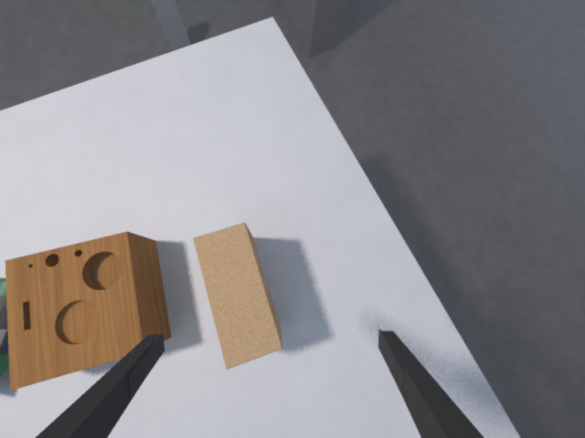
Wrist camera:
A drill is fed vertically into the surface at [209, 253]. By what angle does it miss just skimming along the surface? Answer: 90°
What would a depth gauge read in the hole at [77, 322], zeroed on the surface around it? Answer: 0.6 cm
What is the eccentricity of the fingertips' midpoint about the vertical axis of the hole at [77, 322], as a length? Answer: 20.8 cm
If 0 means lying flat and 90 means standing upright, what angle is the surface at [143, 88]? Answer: 0°
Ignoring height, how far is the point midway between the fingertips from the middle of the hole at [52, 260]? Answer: 24.9 cm
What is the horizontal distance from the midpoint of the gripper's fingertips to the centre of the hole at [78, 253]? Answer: 22.5 cm
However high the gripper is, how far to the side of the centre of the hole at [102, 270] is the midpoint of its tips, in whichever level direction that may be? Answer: 19.3 cm
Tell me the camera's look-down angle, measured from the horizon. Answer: 77°
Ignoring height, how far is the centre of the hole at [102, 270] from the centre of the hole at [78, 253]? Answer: 3.4 cm
